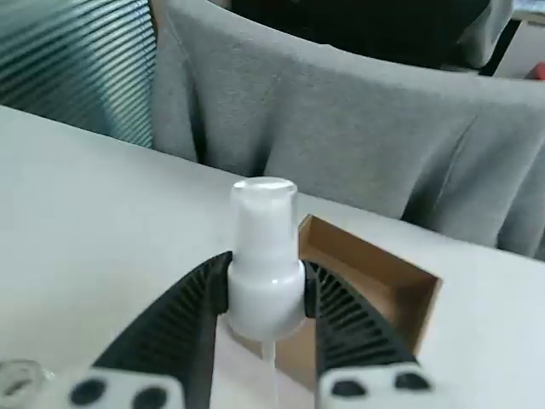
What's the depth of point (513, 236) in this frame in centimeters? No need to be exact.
49 cm
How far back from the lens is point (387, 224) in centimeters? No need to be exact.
49 cm
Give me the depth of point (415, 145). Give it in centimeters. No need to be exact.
43 cm
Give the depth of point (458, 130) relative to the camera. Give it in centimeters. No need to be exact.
41 cm
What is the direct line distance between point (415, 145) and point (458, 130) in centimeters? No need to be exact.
5 cm
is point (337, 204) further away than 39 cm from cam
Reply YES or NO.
YES
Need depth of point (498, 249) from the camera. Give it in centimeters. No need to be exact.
50 cm
